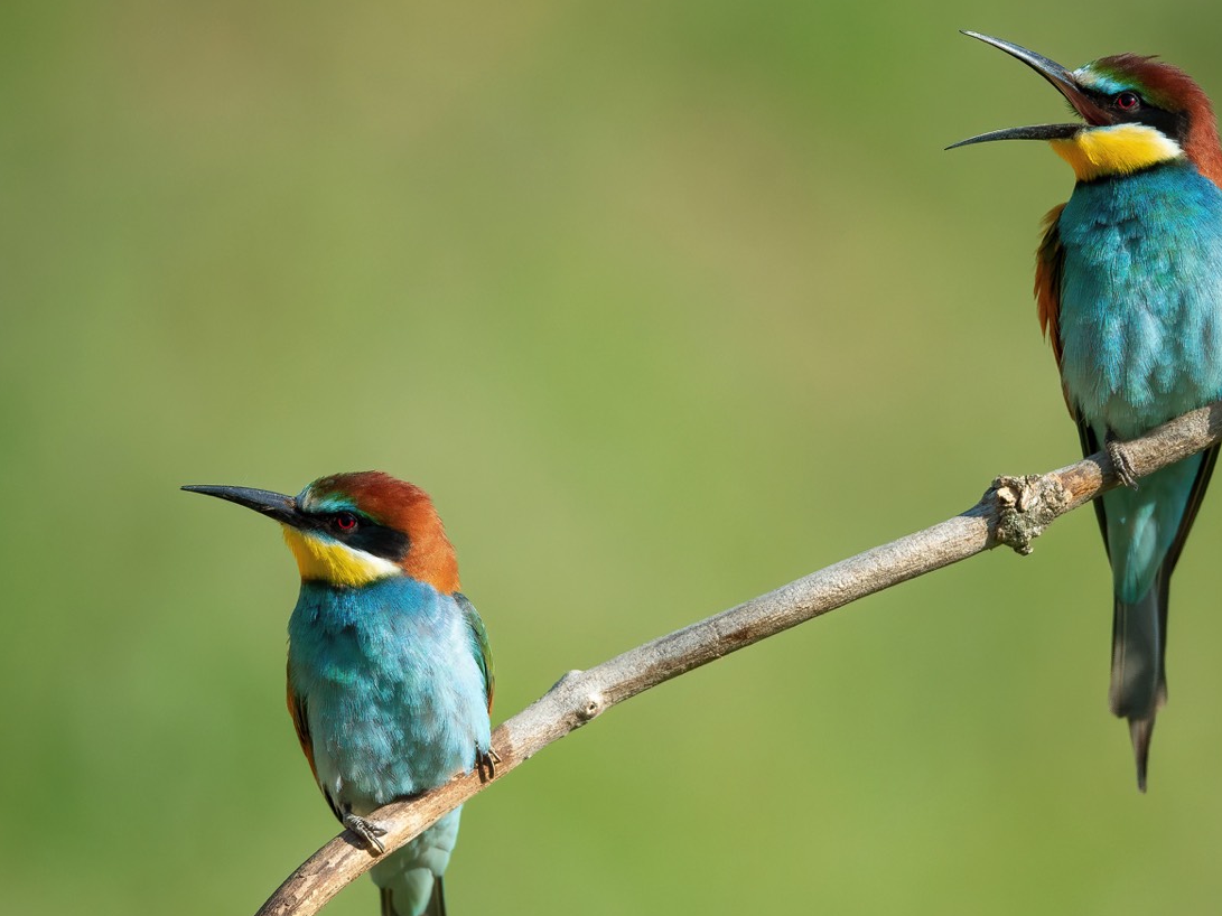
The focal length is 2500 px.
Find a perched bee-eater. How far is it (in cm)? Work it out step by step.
Pixel: (1141, 319)
Edges: (1135, 57), (1141, 783)
Span in pixels = sqrt((1141 - 1135)^2 + (783 - 57)^2) = 726 px
Physical span: about 22.0 cm
Distance = focal length * physical span / span in pixels = 2500 * 22.0 / 726 = 75.8 cm
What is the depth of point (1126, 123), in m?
0.75
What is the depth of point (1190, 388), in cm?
74.6
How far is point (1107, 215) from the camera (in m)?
0.76
